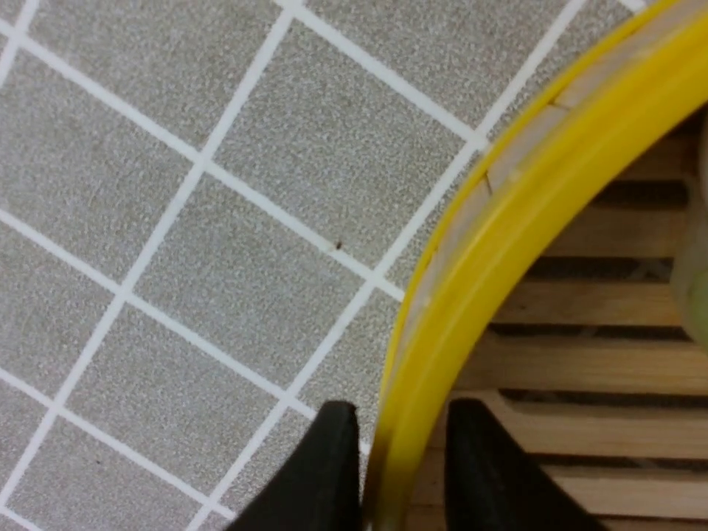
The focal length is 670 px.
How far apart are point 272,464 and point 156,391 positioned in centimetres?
3.6

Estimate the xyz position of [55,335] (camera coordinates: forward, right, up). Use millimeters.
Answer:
(171, -76, -18)

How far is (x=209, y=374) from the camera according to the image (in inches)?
6.75

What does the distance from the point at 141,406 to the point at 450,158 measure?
0.335ft

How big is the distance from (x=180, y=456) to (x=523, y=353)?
0.100m

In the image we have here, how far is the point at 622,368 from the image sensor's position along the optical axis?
5.17 inches

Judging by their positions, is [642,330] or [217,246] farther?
[217,246]

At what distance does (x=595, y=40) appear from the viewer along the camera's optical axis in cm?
13.9

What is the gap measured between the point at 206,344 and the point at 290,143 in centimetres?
5.6

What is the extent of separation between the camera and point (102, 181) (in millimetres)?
157

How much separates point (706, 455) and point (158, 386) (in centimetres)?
12.8

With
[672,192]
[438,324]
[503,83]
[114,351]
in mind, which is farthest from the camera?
[114,351]

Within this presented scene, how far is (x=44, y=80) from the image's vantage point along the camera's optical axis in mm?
151

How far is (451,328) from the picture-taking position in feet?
0.289

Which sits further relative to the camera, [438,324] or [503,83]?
[503,83]

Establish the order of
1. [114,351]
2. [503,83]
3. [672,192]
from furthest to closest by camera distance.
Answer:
1. [114,351]
2. [503,83]
3. [672,192]

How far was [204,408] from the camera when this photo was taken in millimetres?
175

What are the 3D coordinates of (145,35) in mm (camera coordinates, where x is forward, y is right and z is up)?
(145, -45, 50)

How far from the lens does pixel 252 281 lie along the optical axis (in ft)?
0.532

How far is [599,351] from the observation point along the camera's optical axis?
0.430 ft

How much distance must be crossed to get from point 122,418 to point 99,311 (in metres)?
0.031

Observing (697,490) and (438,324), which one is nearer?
(438,324)

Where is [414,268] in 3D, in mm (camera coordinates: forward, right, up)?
(158, 14, -1)
